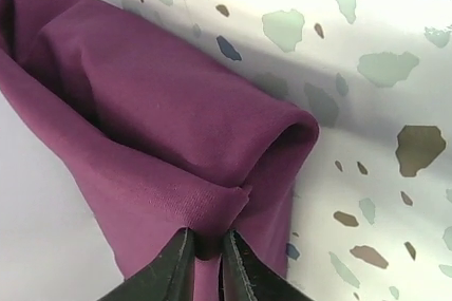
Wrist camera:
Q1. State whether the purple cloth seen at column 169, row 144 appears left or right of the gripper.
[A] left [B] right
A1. A

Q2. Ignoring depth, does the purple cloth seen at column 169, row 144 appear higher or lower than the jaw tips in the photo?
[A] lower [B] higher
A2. B

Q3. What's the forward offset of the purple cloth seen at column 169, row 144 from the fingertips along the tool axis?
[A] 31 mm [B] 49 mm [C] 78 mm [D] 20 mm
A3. A

